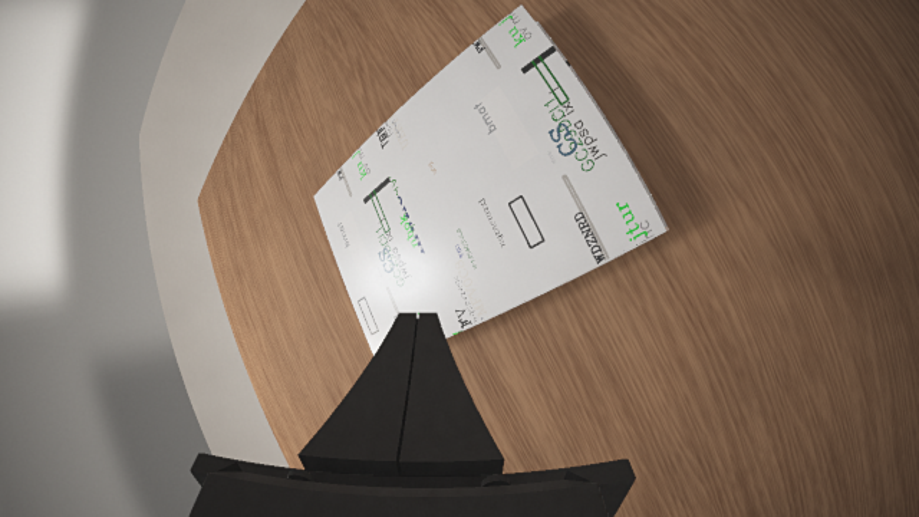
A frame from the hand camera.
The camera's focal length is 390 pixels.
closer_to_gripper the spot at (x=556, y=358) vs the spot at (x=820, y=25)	the spot at (x=556, y=358)
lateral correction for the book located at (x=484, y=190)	right
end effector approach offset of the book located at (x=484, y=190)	102 mm
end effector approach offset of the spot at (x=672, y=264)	54 mm
